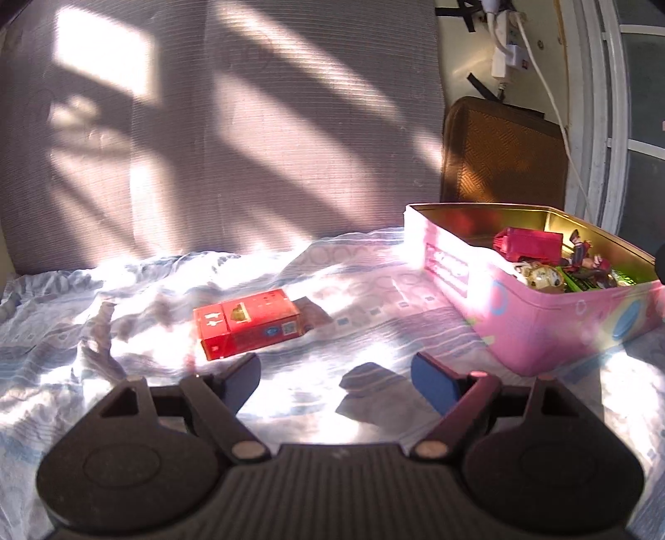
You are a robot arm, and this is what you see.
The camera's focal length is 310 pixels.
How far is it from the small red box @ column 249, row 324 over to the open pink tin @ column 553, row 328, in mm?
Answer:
About 234 millimeters, straight-line.
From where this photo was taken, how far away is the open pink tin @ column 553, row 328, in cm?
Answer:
Estimated at 18.5 centimeters.
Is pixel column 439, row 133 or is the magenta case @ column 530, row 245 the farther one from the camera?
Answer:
Pixel column 439, row 133 is more distant.
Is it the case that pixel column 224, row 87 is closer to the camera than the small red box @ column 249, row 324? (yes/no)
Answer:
No
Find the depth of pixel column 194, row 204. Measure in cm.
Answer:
Depth: 39.1 centimeters.
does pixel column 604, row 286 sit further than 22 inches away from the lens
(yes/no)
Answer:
No
